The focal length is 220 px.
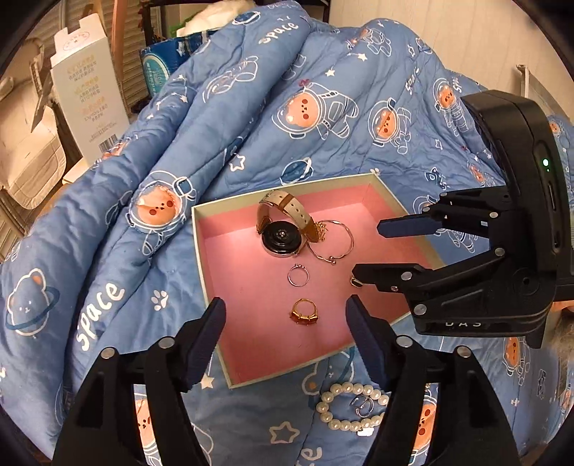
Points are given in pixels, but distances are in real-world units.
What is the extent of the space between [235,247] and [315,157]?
0.538 ft

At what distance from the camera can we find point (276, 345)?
16.4 cm

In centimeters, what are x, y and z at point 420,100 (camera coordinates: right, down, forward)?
(24.5, -25.8, 28.5)

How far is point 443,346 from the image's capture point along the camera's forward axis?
0.16m

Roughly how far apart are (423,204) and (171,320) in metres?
0.34

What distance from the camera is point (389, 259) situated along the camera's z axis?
221 mm

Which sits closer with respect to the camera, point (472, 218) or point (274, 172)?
point (472, 218)

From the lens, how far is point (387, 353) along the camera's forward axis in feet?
0.22

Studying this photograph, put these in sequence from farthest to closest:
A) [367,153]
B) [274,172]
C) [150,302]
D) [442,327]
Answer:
[367,153] → [274,172] → [150,302] → [442,327]

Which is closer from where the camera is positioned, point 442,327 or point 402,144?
point 442,327

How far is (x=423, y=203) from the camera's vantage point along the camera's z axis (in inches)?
10.80

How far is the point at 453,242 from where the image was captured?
0.24 metres

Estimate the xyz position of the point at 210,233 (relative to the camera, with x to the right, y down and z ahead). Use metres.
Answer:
(-0.077, -0.007, 0.213)

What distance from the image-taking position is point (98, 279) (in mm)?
136

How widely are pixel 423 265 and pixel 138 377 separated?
0.23 metres

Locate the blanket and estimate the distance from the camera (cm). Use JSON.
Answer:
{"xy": [107, 251], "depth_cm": 15.0}

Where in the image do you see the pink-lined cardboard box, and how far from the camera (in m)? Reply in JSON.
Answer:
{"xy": [230, 230], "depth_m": 0.221}

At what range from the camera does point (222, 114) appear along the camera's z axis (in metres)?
0.20

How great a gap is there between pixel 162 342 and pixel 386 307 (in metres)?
0.19

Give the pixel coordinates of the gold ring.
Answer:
(305, 312)
